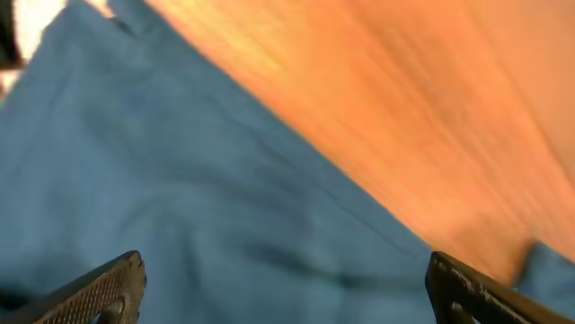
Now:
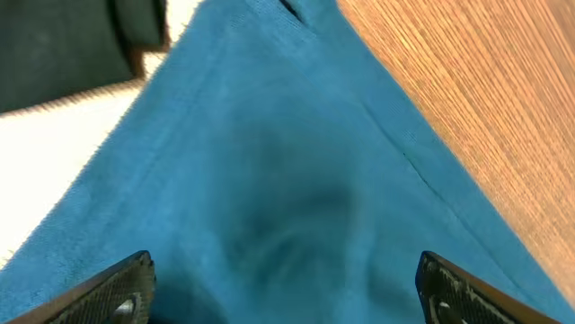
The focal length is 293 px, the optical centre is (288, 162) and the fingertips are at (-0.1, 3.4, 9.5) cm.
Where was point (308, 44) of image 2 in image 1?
[141, 53]
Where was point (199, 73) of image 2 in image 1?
[53, 85]
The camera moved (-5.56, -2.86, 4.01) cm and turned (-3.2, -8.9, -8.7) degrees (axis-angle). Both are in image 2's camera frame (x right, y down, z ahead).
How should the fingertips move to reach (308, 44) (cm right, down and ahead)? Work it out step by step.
In image 1: (141, 53)
Lens distortion: small
Without the rotation = (141, 53) rotated by (3.2, 8.9, 8.7) degrees = (210, 24)
Disparity in x = 210 − 308 = -98 px
Pixels from centre = 210 − 288 = -78 px
Depth = (focal length × move right − pixels from centre × move ahead) / disparity = (293 × (-5.56) − (-78) × 4.01) / (-98) = (-1629.08 − (-312.78)) / (-98) = -1316.3 / (-98) = 13.4 cm
Right of the camera = (x − centre x) × depth / focal length = (308 − 288) × 13.4 / 293 = 0.9 cm
Down from the camera = (y − centre y) × depth / focal length = (44 − 162) × 13.4 / 293 = -5.4 cm
Offset = (right, down, depth) − fingertips = (0.9, -5.4, 13.4) − (-0.1, 3.4, 9.5) = (1.0, -8.8, 3.9) cm
Between the fingers? no
